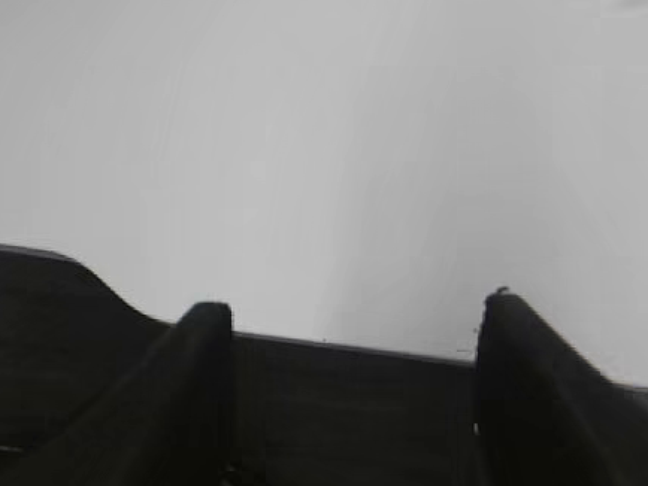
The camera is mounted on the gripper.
- Give me the depth of the spot at x=353, y=273. (Unit: centimetres) Roughly is fine. Answer in JSON.
- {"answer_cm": 31}
- Give me the range from the camera to the spot at x=454, y=140. (Unit: centimetres) Roughly is fine. Answer in JSON.
- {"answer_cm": 32}
- Estimate how far from the lens the spot at x=465, y=255 is. (Unit: centimetres) Roughly is fine. Answer in JSON.
- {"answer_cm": 31}
- Estimate the true distance between the spot at x=299, y=289 and the spot at x=465, y=255. (Unit: centimetres) Roughly is fine. Answer in JSON.
- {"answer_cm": 7}
- Would you say the spot at x=453, y=79 sits under 20 centimetres away from the camera? Answer in JSON.
- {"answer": false}
- What is the distance between the camera and the spot at x=299, y=289 (centimetres)? Roughly is fine. Answer in JSON.
- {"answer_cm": 31}
- Please tell me the depth of the spot at x=41, y=251 as seen from the camera. (Unit: centimetres) Roughly is fine. Answer in JSON.
- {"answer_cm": 32}
